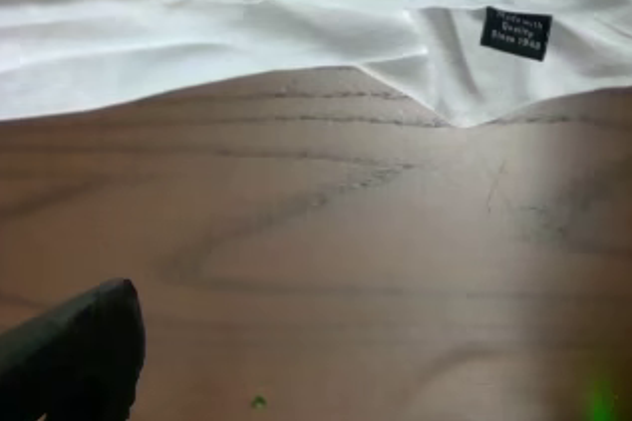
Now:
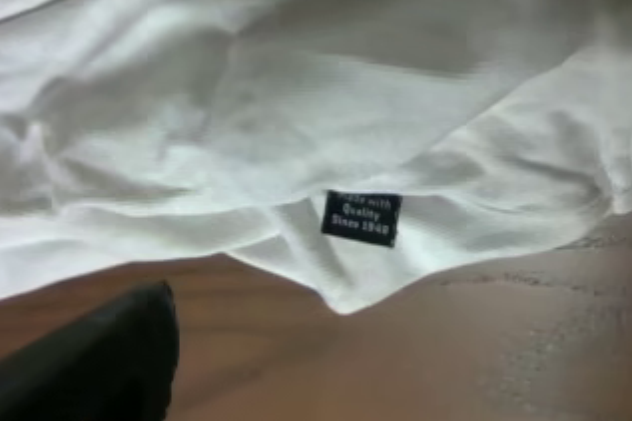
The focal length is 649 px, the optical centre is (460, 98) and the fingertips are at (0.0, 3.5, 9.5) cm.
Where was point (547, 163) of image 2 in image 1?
out of view
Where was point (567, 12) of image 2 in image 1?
out of view
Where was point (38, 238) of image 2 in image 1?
[171, 41]
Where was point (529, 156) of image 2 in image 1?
out of view
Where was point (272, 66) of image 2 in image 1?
out of view
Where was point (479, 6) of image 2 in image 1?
out of view
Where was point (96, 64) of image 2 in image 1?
out of view
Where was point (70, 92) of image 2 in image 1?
out of view
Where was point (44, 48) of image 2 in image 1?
out of view
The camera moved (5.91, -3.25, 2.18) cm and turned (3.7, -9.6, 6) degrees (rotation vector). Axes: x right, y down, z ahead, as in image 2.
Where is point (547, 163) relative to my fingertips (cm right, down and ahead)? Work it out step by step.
In image 1: out of view, so can't triangulate
Depth by eye ≈ 12.0 cm
Right of the camera = (x - centre x) · depth / focal length = (547 - 460) · 12.0 / 649 = 1.6 cm
Down from the camera = (y - centre y) · depth / focal length = (163 - 98) · 12.0 / 649 = 1.2 cm
From the fingertips = (right, down, depth) - fingertips = (1.6, 1.2, 12.0) - (0.0, 3.5, 9.5) = (1.6, -2.3, 2.5) cm
Would the fingertips close on that exact spot? no
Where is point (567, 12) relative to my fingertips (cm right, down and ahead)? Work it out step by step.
In image 1: out of view, so can't triangulate
Depth by eye ≈ 8.6 cm
Right of the camera = (x - centre x) · depth / focal length = (567 - 460) · 8.6 / 649 = 1.4 cm
Down from the camera = (y - centre y) · depth / focal length = (12 - 98) · 8.6 / 649 = -1.1 cm
From the fingertips = (right, down, depth) - fingertips = (1.4, -1.1, 8.6) - (0.0, 3.5, 9.5) = (1.4, -4.6, -0.9) cm
Would the fingertips close on that exact spot? no
